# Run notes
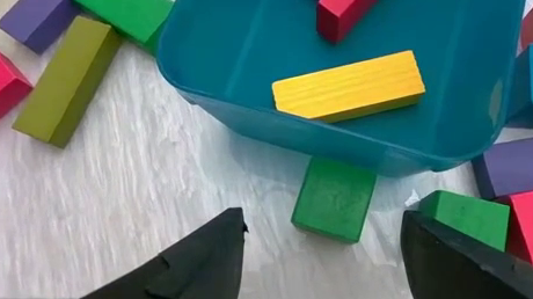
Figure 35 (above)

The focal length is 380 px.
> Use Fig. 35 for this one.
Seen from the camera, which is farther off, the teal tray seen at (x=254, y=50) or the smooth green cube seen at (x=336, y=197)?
The teal tray.
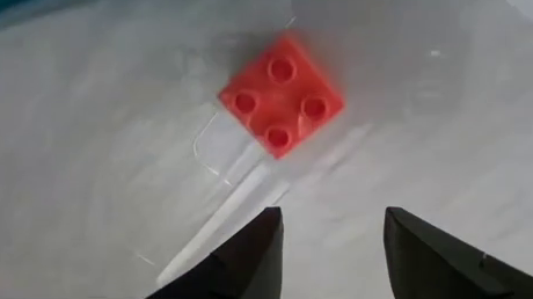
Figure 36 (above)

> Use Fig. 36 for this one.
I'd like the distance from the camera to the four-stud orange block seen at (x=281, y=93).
Looks like 13.0 cm.
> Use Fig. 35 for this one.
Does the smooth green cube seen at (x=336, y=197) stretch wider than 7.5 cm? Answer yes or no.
No
